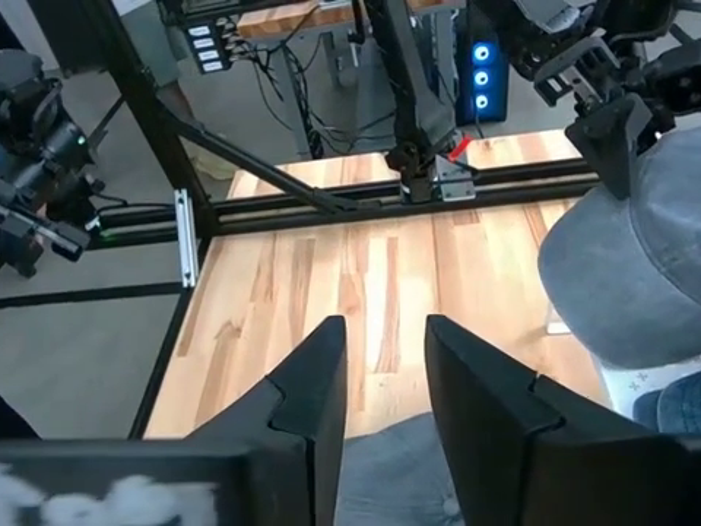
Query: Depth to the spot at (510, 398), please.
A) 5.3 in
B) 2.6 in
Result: B
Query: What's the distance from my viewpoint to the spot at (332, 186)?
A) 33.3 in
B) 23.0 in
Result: A
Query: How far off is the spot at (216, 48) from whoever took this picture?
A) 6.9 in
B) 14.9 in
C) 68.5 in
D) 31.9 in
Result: C
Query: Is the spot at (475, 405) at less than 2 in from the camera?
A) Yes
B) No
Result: B
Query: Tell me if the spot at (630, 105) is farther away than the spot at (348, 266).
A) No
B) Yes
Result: A
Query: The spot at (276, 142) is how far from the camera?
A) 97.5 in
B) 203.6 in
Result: A
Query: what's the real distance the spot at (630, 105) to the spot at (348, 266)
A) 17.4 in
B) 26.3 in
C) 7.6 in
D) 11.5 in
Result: A
